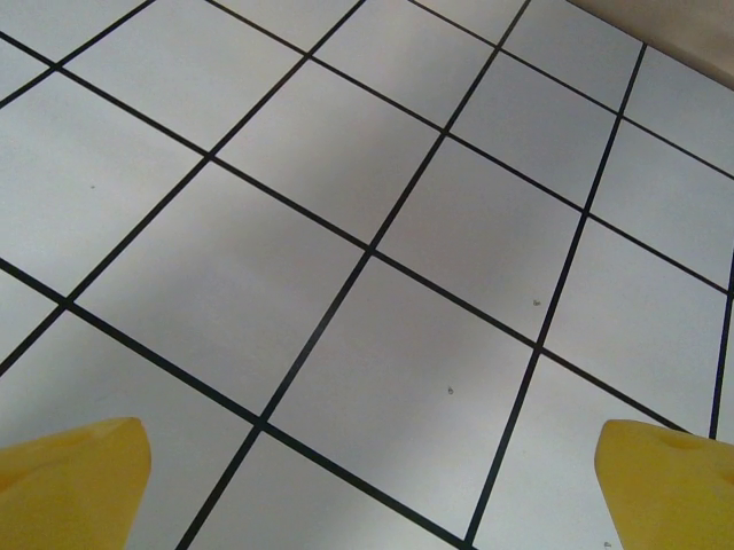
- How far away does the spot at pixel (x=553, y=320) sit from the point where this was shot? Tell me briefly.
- The spot at pixel (x=553, y=320) sits about 9.5 inches away.
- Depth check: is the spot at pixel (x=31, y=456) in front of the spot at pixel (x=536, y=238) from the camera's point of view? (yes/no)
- Yes.
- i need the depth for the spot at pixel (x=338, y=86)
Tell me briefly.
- The camera is 11.0 inches from the spot at pixel (x=338, y=86).
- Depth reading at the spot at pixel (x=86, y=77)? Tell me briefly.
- About 9.7 inches.
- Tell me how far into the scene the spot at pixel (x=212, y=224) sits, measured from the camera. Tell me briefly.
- Approximately 8.8 inches.
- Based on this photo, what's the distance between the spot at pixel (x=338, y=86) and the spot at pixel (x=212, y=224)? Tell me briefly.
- My estimate is 4.8 inches.
